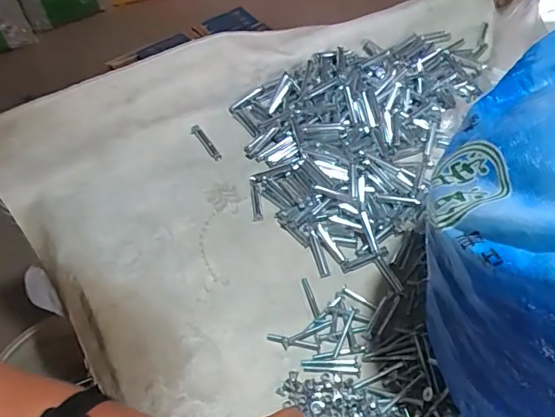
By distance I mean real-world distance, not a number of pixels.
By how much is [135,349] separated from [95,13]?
5.694 ft

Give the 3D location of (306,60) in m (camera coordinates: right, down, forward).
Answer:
(0.041, -0.210, 0.663)

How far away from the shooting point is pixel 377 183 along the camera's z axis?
56.2 centimetres

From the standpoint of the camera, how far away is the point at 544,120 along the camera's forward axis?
0.266 metres

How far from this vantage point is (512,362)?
10.86 inches

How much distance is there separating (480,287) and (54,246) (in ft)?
1.493

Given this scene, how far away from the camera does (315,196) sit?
0.542 m

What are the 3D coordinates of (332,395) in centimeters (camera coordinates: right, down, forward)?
(5.2, 17.5, 43.2)

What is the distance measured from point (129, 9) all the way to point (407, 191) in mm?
1736

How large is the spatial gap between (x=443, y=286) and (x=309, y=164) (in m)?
0.276

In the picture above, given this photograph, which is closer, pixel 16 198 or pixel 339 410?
pixel 339 410

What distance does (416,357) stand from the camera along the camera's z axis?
453 millimetres

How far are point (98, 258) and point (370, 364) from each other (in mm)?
314

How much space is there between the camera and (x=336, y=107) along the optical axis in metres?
0.622

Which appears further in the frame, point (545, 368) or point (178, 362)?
point (178, 362)

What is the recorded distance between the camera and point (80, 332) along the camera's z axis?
1.612ft

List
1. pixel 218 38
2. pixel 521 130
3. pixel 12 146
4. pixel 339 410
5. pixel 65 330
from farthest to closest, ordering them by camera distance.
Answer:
1. pixel 65 330
2. pixel 218 38
3. pixel 12 146
4. pixel 339 410
5. pixel 521 130

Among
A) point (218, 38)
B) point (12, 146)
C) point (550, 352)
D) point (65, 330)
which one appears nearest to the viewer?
point (550, 352)

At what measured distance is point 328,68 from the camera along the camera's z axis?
0.659 meters

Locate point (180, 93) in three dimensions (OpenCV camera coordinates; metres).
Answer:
(-0.127, -0.150, 0.618)

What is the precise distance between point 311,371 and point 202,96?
382 millimetres

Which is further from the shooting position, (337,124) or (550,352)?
(337,124)

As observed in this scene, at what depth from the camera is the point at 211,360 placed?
0.459 metres
